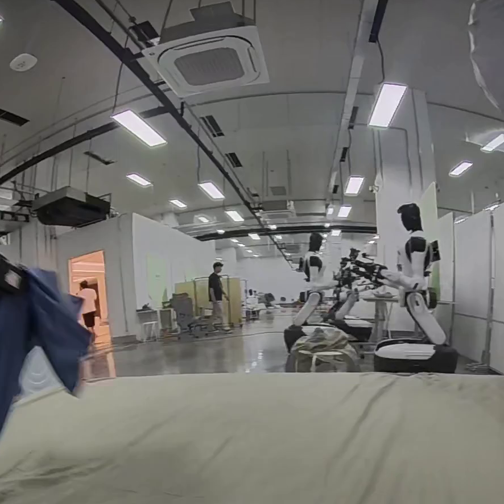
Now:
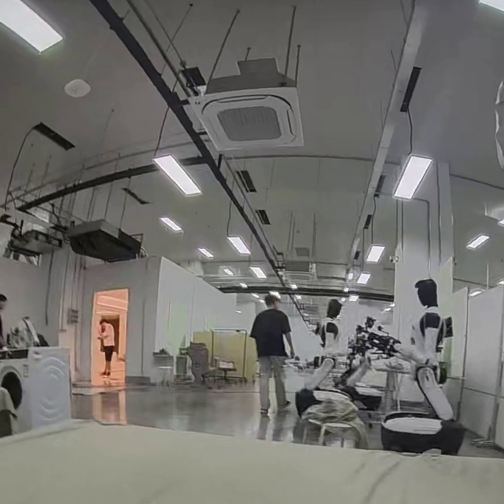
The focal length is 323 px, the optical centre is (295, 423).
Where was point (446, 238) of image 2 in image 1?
[427, 165]
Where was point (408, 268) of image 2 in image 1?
[389, 197]
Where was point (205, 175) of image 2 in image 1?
[169, 124]
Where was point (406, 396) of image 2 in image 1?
[397, 326]
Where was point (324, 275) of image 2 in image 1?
[303, 212]
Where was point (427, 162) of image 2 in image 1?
[401, 89]
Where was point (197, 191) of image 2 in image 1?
[162, 141]
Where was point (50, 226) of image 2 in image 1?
[14, 203]
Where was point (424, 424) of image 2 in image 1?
[416, 350]
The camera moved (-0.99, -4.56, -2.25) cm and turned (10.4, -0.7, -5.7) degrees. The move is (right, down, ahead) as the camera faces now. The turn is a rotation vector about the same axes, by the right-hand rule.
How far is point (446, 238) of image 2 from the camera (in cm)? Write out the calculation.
In image 1: (427, 165)
Lens distortion: too large to triangulate
Depth by eye ~ 532.2 cm
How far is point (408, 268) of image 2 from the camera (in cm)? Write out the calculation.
In image 1: (389, 197)
Lens distortion: too large to triangulate
Depth by eye ~ 565.5 cm
